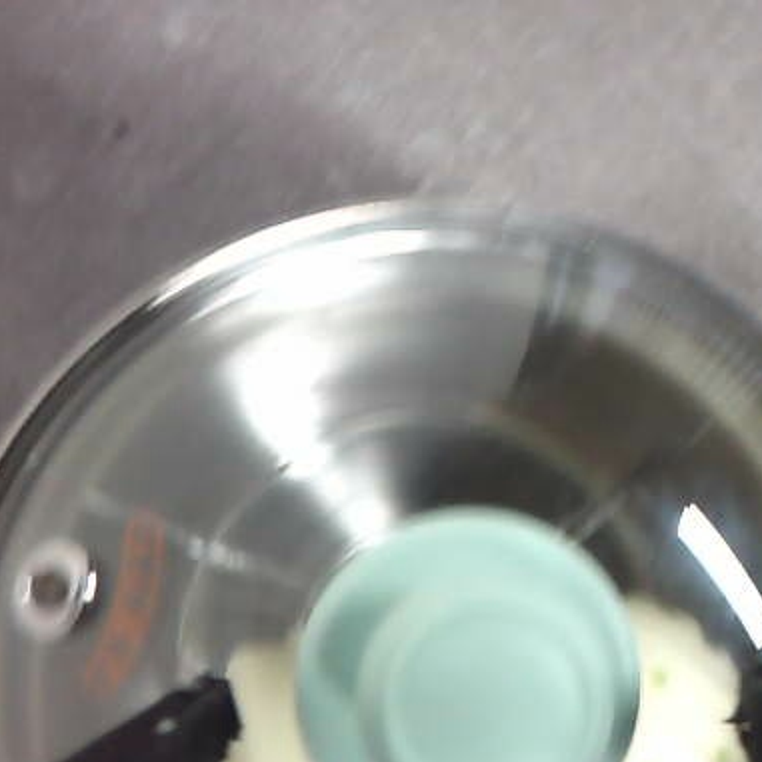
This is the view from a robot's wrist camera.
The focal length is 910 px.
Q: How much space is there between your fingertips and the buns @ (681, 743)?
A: Around 0.065 metres to the buns @ (681, 743).
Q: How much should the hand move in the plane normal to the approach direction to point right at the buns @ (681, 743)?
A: The gripper should go 0.036 metres right and 0.036 metres down.
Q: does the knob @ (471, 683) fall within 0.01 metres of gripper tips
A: No
